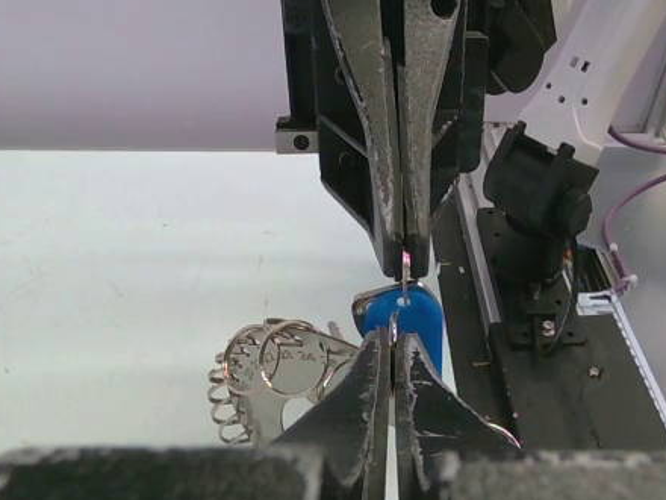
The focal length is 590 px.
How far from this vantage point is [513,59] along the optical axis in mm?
307

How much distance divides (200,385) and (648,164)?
0.61 m

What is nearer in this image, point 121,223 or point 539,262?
point 539,262

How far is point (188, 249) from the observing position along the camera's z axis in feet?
2.04

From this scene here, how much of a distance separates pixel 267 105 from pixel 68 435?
49.0 centimetres

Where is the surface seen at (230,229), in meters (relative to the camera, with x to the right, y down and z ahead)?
(-0.107, -0.021, 0.644)

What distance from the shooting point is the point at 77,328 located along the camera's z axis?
54.0 cm

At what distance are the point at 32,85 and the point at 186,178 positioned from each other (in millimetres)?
254

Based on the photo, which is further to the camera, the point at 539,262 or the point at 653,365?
the point at 539,262

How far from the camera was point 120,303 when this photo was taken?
1.845 feet

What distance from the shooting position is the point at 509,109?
0.80 metres

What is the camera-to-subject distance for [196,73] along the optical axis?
78.0cm

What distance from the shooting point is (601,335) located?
504mm

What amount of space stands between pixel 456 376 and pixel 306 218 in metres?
0.25

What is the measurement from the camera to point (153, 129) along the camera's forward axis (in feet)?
2.73

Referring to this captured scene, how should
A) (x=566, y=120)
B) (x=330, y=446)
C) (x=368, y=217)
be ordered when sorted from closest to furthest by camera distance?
(x=330, y=446) < (x=368, y=217) < (x=566, y=120)

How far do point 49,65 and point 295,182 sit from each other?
349mm

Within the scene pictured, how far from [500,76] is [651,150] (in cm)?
55.3

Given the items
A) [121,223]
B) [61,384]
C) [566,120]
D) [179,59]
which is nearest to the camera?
[566,120]

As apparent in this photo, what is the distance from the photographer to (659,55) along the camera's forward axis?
74.0 centimetres

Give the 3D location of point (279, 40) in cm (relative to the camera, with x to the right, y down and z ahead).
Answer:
(-6.5, -25.8, 74.8)

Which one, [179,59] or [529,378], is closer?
[529,378]

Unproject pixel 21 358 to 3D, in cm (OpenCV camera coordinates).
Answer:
(-25.7, 9.0, 51.6)
